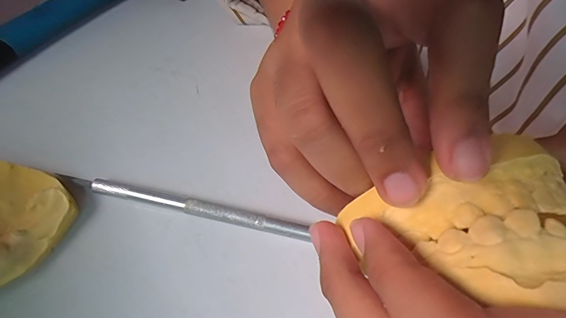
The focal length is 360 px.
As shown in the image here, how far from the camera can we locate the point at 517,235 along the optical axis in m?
0.084

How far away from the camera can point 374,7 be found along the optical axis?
10.7cm

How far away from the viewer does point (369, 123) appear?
0.289 feet

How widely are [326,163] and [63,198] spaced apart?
0.431 ft

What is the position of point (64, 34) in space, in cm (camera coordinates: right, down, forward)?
(-14.4, -8.2, 23.9)

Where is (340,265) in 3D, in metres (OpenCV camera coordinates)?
(0.016, 0.030, 0.102)

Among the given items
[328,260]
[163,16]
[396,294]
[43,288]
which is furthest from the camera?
[163,16]

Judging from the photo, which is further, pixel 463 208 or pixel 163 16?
pixel 163 16

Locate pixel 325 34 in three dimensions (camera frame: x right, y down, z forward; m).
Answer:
(0.010, -0.028, 0.082)

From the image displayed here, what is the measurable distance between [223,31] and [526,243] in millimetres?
273

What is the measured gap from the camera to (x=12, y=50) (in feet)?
0.727

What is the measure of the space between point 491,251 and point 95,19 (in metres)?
0.269

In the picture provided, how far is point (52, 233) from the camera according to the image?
0.165m

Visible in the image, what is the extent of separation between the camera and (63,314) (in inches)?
6.63

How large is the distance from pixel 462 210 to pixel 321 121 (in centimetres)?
4.3

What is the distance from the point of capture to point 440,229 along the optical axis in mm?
97

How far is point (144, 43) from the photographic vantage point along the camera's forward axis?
27.5 centimetres

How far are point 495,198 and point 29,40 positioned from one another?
265 millimetres

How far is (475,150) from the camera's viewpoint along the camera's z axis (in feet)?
0.294

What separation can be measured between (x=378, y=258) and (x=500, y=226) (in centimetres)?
3.0

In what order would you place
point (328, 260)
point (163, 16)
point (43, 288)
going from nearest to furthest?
point (328, 260)
point (43, 288)
point (163, 16)

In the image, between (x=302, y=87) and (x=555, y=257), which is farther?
(x=302, y=87)

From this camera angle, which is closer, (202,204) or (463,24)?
(463,24)
